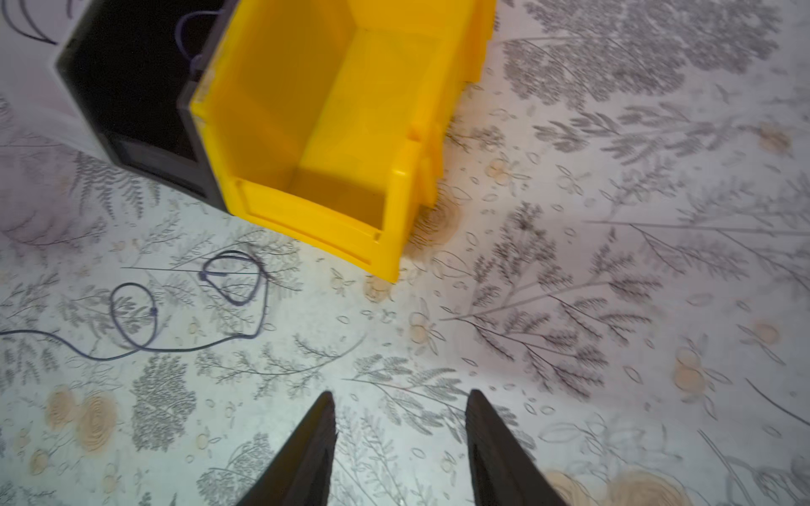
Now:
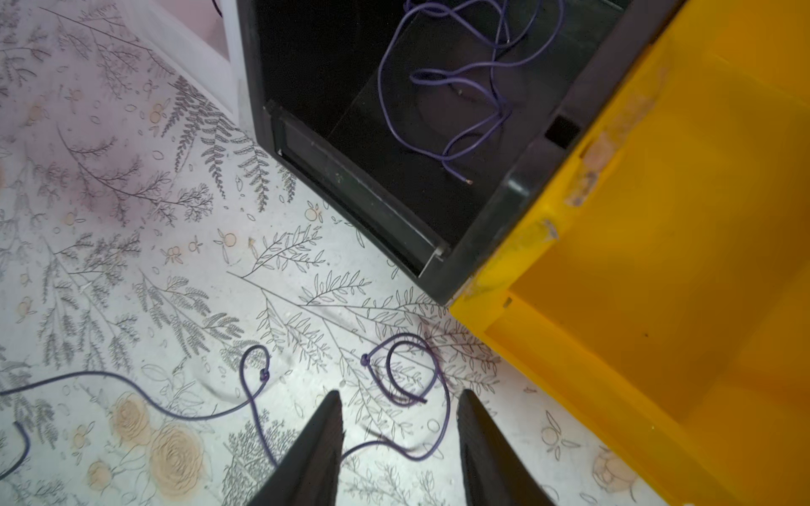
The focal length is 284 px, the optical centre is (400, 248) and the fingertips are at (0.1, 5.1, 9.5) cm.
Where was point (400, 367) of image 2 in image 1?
[240, 281]
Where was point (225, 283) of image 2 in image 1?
[119, 276]
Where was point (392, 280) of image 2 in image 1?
[227, 227]
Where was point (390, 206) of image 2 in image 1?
[180, 163]
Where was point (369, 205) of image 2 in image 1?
[177, 170]
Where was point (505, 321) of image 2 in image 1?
[249, 199]
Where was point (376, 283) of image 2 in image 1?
[217, 233]
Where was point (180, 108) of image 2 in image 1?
[80, 173]
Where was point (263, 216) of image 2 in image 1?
[141, 220]
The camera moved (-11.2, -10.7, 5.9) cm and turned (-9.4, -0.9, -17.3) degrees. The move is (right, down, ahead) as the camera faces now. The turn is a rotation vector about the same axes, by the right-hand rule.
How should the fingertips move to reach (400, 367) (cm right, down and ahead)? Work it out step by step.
In image 1: (240, 281)
Lens distortion: small
With the camera's turn undone = (240, 281) rotated by (9.4, 0.9, 17.3) degrees = (249, 187)
Shift in y = 187 - 367 = -180 px
Pixels from centre = 187 - 248 = -61 px
Depth = (focal length * move down - pixels from centre * move ahead) / shift = (284 * (-10.7) - (-61) * 5.9) / (-180) = (-3038.8 - (-359.9)) / (-180) = -2678.9 / (-180) = 14.9 cm
Right of the camera: about 0.0 cm
Down from the camera: about 5.9 cm
Offset = (right, down, depth) - fingertips = (0.0, 5.9, 14.9) - (0.1, 5.1, 9.5) = (-0.1, 0.8, 5.4) cm
Between the fingers? no
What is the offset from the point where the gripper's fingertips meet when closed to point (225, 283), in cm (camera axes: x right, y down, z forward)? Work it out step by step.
In image 1: (119, 276)
Lens distortion: small
With the camera's turn undone = (119, 276) rotated by (9.4, 0.9, 17.3) degrees = (133, 145)
Shift in y = 145 - 283 = -138 px
Pixels from centre = 145 - 248 = -103 px
Depth = (focal length * move down - pixels from centre * move ahead) / shift = (284 * (-10.7) - (-103) * 5.9) / (-138) = (-3038.8 - (-607.7)) / (-138) = -2431.1 / (-138) = 17.6 cm
Right of the camera = (x - centre x) * depth / focal length = (225 - 400) * 17.6 / 284 = -10.8 cm
Down from the camera = (y - centre y) * depth / focal length = (283 - 248) * 17.6 / 284 = 2.2 cm
Offset = (right, down, depth) - fingertips = (-10.8, 2.2, 17.6) - (0.1, 5.1, 9.5) = (-10.9, -2.9, 8.1) cm
Between the fingers? no
